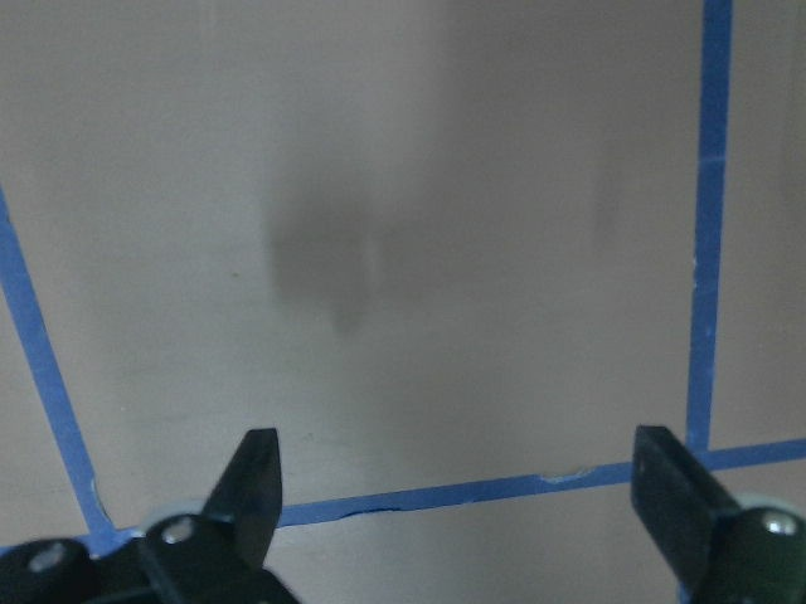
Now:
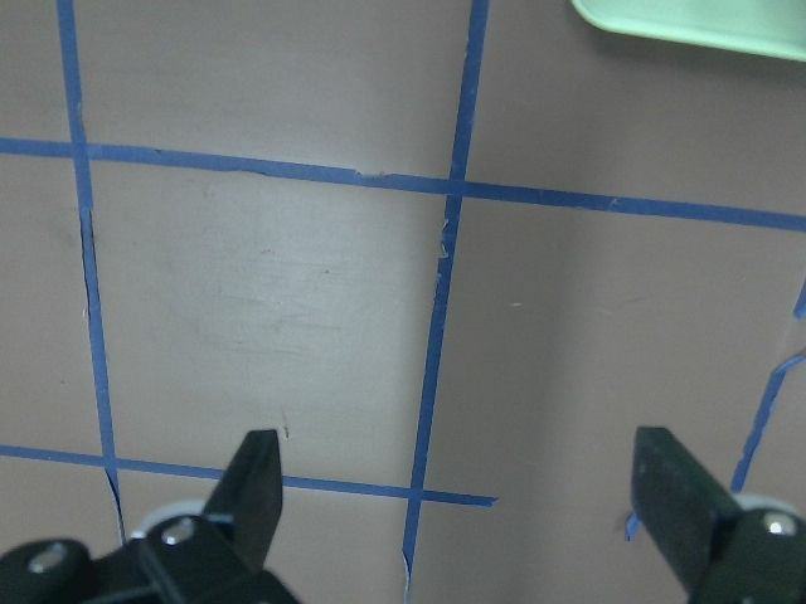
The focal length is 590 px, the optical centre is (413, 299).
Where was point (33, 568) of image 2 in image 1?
on the gripper
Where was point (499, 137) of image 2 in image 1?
[754, 381]
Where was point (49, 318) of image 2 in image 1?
out of view
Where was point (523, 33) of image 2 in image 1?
[780, 232]
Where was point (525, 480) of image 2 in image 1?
out of view
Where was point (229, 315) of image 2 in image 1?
out of view
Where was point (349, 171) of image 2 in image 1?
[530, 477]
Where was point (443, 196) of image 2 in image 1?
hidden
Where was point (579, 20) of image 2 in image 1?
out of view
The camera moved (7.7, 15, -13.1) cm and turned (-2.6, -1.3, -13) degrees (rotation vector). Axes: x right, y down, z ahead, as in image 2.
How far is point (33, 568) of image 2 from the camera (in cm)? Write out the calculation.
Same point in image 1: it moves with the camera, so can't triangulate
Depth by eye ≈ 8.9 cm
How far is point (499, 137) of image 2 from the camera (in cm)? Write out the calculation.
Same point in image 1: (754, 381)
Lens distortion: small
With the camera's turn undone = (754, 381) rotated by (2.6, 1.3, 13) degrees = (745, 431)
Disparity in y = 431 - 137 = 294 px
Pixels from centre = 431 - 299 = 132 px
Depth = (focal length * move down - pixels from centre * move ahead) / disparity = (590 * 15 - 132 * (-13.1)) / 294 = (8850 - (-1729.2)) / 294 = 10579.2 / 294 = 36.0 cm
